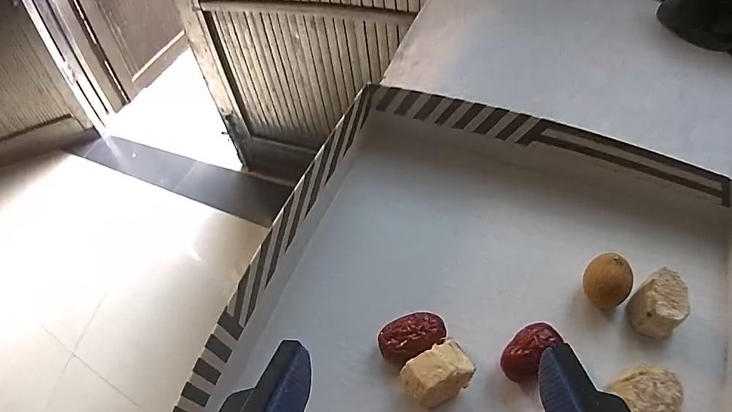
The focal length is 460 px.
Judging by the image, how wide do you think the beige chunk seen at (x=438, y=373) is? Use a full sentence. A gripper closing on the beige chunk seen at (x=438, y=373) needs an opening of about 2.6 centimetres.
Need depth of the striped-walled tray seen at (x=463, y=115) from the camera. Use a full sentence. The estimated depth of the striped-walled tray seen at (x=463, y=115) from the camera is 23.8 centimetres.
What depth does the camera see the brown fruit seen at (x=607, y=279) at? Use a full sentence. The z-distance from the camera to the brown fruit seen at (x=607, y=279) is 19.3 centimetres.
